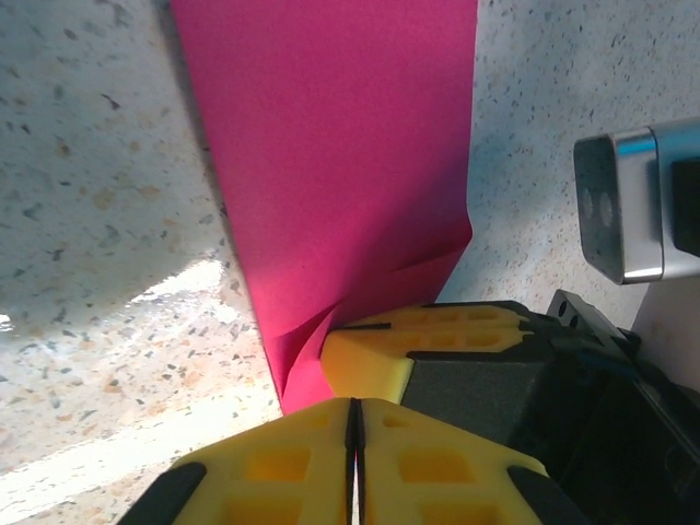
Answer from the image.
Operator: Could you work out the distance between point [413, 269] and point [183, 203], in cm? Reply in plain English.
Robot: The segment joining point [413, 269] and point [183, 203] has a length of 8.9 cm.
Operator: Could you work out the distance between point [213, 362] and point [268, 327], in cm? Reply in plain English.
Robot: The segment joining point [213, 362] and point [268, 327] has a length of 1.8 cm.
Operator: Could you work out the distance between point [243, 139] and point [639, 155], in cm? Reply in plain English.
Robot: The segment joining point [243, 139] and point [639, 155] has a length of 9.6 cm.
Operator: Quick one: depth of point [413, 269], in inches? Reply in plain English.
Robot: In this image, the depth of point [413, 269] is roughly 6.3 in.
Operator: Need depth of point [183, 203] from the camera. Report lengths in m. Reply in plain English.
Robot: The camera sees point [183, 203] at a depth of 0.097 m.
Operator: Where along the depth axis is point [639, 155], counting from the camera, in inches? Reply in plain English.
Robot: Measured from the camera, point [639, 155] is 4.0 in away.
